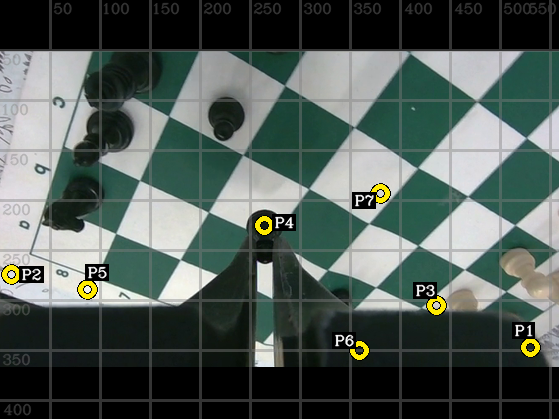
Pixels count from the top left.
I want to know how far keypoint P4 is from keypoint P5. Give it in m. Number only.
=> 0.127
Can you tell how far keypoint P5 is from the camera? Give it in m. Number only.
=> 0.214
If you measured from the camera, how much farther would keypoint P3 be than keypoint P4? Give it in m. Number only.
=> 0.075
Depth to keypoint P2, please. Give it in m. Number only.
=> 0.206
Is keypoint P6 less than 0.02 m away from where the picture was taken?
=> no
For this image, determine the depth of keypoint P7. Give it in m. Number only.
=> 0.184
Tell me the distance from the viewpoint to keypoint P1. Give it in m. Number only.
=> 0.032
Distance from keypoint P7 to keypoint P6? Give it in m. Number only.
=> 0.160
